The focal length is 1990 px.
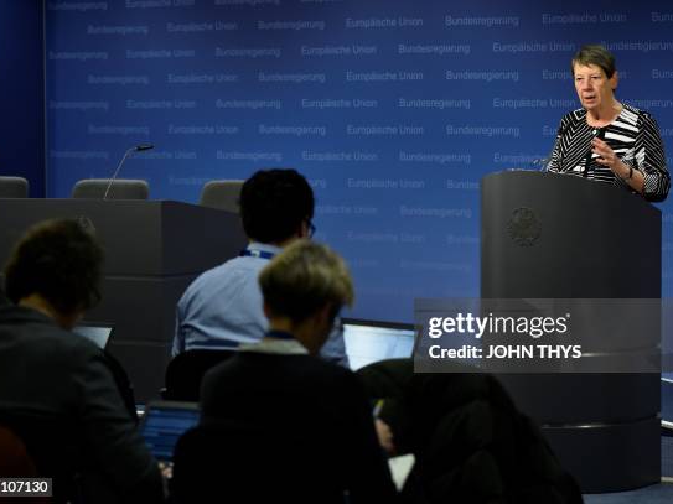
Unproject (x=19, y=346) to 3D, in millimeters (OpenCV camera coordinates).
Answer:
(-596, 177, 3737)

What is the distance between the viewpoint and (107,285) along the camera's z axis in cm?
863

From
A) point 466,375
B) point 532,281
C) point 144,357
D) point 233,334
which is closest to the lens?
point 466,375

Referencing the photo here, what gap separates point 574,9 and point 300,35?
7.69 ft

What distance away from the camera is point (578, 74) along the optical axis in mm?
7355

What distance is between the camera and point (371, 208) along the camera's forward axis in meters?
14.9

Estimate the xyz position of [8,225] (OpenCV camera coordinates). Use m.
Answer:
(-1.46, -0.12, 8.87)

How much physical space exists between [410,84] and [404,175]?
0.67 m

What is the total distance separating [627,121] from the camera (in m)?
7.35

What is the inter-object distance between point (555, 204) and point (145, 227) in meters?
2.30

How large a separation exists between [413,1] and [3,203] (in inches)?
244

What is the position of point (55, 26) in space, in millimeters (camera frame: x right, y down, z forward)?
(-2305, -1848, 16308)

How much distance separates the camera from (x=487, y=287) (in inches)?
285

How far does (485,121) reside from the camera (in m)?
14.3

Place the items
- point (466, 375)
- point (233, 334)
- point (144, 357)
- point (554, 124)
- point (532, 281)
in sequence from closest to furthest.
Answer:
point (466, 375), point (233, 334), point (532, 281), point (144, 357), point (554, 124)

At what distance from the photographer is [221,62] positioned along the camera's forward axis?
50.8 ft

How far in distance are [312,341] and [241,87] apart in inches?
473

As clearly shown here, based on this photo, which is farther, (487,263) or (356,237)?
(356,237)

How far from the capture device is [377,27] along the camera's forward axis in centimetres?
1468

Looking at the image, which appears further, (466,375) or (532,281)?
(532,281)

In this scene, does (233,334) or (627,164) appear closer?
(233,334)

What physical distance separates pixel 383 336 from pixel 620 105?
2944mm

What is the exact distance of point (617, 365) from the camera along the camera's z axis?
23.4ft
